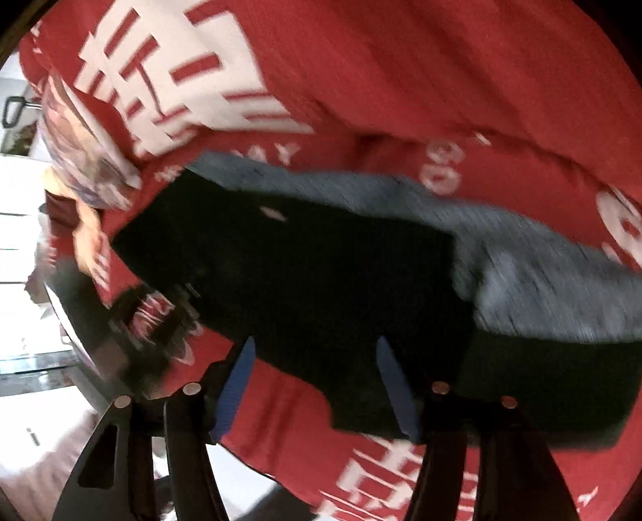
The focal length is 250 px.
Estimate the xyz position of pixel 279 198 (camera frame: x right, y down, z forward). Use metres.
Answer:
(-0.041, -0.062, 0.243)

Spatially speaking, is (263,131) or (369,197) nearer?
(369,197)

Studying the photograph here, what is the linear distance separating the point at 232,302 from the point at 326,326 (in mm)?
101

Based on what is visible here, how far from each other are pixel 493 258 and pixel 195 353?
34.5 centimetres

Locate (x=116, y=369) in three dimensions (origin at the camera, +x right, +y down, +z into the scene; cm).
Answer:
(-14.5, 7.5, 12.2)

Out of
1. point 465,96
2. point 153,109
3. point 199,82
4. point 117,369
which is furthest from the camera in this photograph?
point 153,109

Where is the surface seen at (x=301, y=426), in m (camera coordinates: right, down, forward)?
(-0.021, 0.181, 0.232)

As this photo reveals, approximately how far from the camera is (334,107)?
0.635 feet

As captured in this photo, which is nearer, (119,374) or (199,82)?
(119,374)

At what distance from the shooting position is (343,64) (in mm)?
152

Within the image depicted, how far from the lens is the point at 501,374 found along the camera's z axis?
0.14 meters

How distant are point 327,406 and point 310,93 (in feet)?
0.96

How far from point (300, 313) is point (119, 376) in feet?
0.55

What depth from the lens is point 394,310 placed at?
7.52 inches

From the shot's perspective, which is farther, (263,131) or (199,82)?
(263,131)

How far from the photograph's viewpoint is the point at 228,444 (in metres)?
0.28

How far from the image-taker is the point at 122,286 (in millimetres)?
394

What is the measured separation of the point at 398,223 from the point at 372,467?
0.23 m

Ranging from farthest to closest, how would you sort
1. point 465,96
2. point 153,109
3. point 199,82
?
point 153,109 > point 199,82 > point 465,96

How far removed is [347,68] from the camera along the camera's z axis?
15.6cm

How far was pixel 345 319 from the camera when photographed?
21.1cm

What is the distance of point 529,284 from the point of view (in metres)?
0.13

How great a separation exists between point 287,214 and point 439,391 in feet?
0.67
